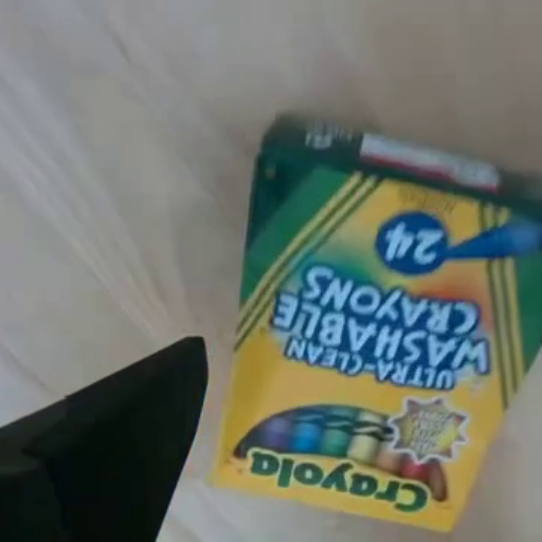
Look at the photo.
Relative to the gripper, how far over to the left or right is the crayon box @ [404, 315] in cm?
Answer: Around 0.5 centimetres right.
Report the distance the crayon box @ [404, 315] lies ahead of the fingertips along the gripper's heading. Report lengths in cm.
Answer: 0.7 centimetres in the pointing direction.
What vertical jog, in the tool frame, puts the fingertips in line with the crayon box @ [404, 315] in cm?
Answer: Just 0.8 centimetres up.
